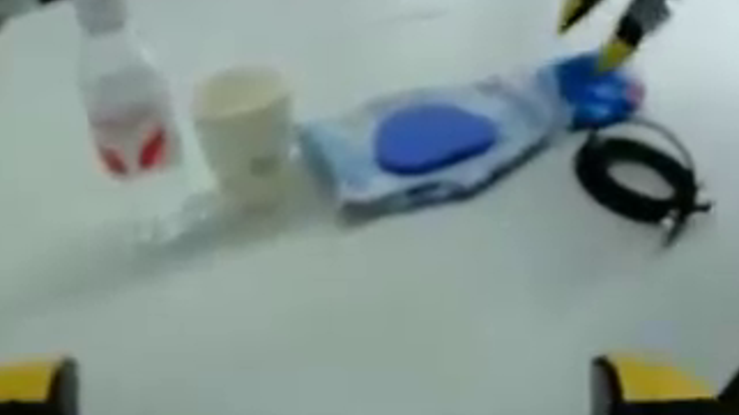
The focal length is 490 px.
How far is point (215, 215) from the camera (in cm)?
34.8
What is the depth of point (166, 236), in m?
0.331
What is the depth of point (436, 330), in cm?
25.9
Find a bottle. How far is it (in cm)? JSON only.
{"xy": [120, 81], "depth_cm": 26.3}
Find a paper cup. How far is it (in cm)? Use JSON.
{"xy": [245, 109], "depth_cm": 30.4}
